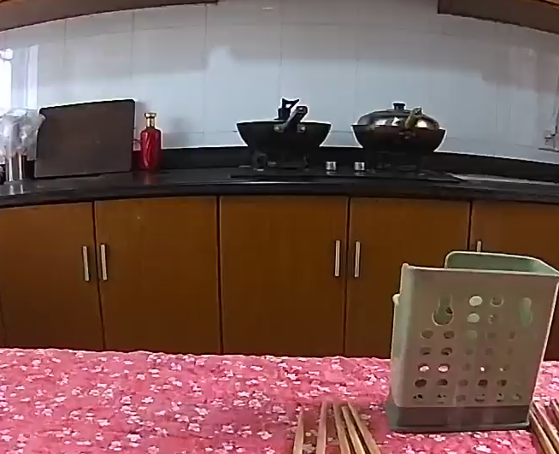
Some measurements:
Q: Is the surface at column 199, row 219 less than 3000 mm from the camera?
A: Yes
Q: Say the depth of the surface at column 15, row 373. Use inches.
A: 19.9 in
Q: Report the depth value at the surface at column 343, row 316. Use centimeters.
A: 156.8 cm
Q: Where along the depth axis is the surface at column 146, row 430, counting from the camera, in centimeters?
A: 40.4 cm
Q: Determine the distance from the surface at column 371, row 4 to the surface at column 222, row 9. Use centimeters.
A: 58.6 cm
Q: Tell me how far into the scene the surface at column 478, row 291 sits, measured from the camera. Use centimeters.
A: 37.9 cm
